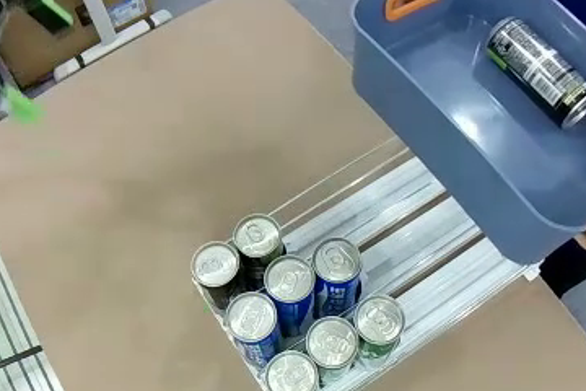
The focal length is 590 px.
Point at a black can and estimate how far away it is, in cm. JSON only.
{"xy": [520, 51], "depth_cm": 51.0}
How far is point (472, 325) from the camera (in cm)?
71.6
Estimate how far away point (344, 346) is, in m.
0.569
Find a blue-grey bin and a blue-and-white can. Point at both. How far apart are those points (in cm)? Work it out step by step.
Blue-grey bin: at (555, 163), depth: about 52.1 cm
Blue-and-white can: at (337, 261), depth: about 60.3 cm
Offset in the image plane: about 22.6 cm
Depth offset = 60.3 - 52.1 = 8.2 cm
Straight-line distance = sqrt(offset in the image plane^2 + depth offset^2) = sqrt(22.6^2 + 8.2^2) = 24.0 cm
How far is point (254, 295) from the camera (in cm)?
58.9
